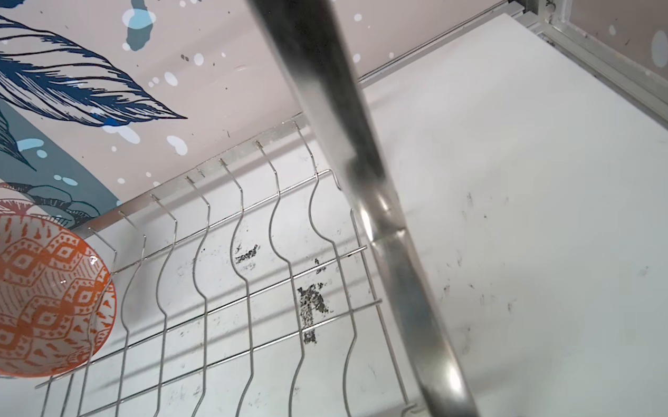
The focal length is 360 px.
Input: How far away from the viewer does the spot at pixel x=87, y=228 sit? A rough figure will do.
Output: 49 cm.
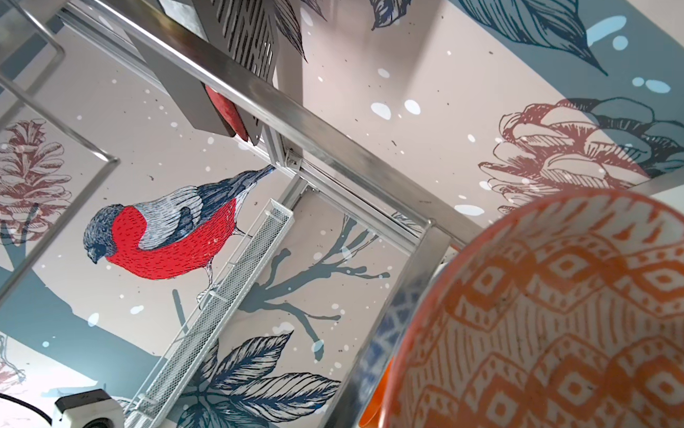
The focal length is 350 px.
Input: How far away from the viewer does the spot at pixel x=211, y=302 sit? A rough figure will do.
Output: 75 cm.
